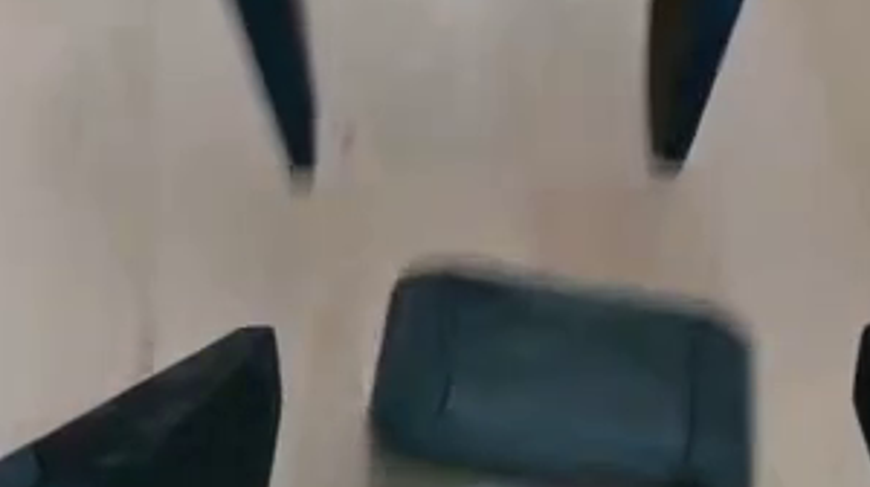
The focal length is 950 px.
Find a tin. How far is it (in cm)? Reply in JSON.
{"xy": [561, 413], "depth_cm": 13.7}
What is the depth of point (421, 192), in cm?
24.5
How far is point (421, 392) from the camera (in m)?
0.137
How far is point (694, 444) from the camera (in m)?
0.137
